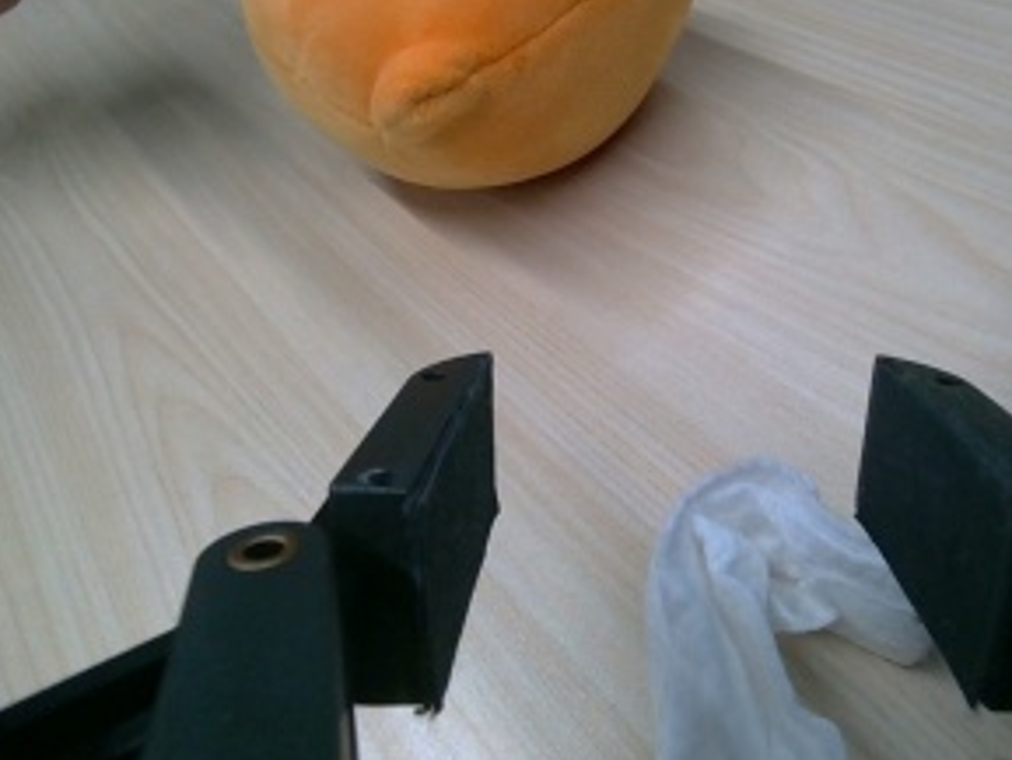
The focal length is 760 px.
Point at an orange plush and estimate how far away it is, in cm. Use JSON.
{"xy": [463, 47], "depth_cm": 18.0}
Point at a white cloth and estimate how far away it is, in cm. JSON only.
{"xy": [768, 569], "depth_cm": 13.8}
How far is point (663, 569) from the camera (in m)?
0.132
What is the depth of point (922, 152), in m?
0.222
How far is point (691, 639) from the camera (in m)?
0.125
